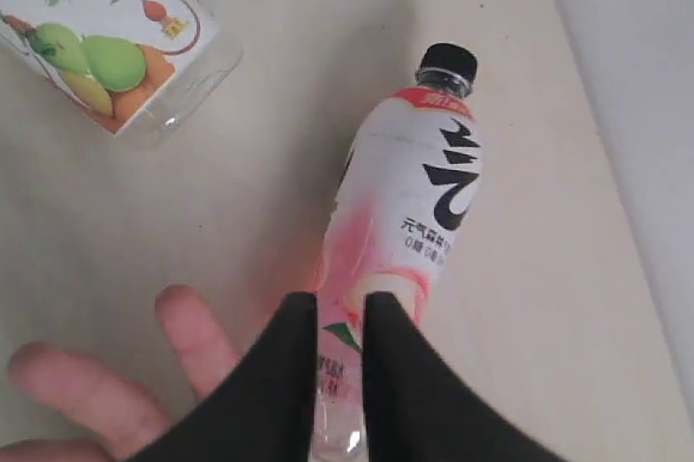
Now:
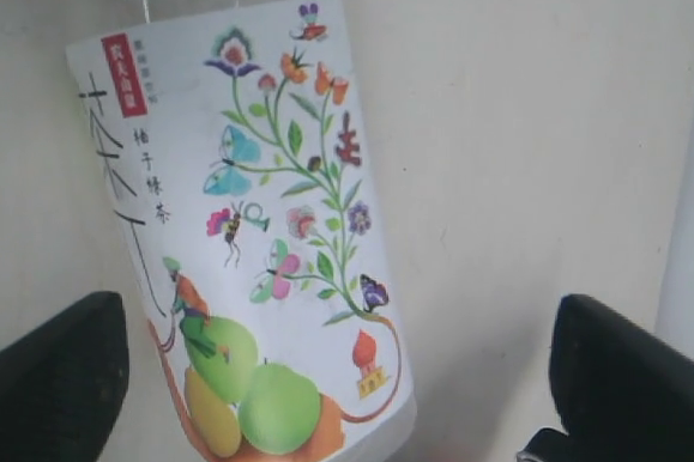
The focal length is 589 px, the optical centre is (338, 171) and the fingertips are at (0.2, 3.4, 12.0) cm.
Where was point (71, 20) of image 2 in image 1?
out of view
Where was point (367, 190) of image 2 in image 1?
out of view
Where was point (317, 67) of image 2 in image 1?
out of view
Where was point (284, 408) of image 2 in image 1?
[116, 60]
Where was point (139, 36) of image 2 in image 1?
out of view
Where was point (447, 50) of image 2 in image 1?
out of view
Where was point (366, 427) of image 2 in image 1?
[188, 55]
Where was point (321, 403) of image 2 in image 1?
[141, 50]
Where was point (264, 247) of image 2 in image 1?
out of view
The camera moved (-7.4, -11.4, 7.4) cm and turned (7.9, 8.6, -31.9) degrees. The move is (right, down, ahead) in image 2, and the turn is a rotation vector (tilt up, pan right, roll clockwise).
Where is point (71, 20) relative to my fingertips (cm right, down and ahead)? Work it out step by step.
Same point in image 1: out of view, so can't triangulate
Depth ~ 16.1 cm
Right of the camera = (x - centre x) * depth / focal length = (71 - 338) * 16.1 / 589 = -7.3 cm
Down from the camera = (y - centre y) * depth / focal length = (20 - 171) * 16.1 / 589 = -4.1 cm
Offset = (right, down, depth) - fingertips = (-7.3, -4.1, 16.1) - (0.2, 3.4, 12.0) = (-7.5, -7.5, 4.1) cm
If I closed now, would that point be between the fingertips? no
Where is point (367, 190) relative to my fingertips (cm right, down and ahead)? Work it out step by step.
Same point in image 1: out of view, so can't triangulate
Depth ~ 14.9 cm
Right of the camera = (x - centre x) * depth / focal length = (367 - 338) * 14.9 / 589 = 0.7 cm
Down from the camera = (y - centre y) * depth / focal length = (190 - 171) * 14.9 / 589 = 0.5 cm
Offset = (right, down, depth) - fingertips = (0.7, 0.5, 14.9) - (0.2, 3.4, 12.0) = (0.5, -2.9, 2.9) cm
If I closed now, would that point be between the fingertips? no
